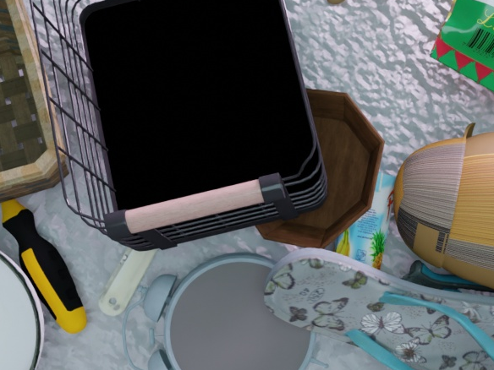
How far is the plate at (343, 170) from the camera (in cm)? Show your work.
Edge pixels: (349, 94), (294, 245)
Physical size: about 12.8 cm
Size in pixels = sqrt((349 - 294)^2 + (245 - 94)^2) = 161 px
Focal length: about 780 px
Depth = focal length * physical size / size in pixels = 780 * 12.8 / 161 = 62.0 cm
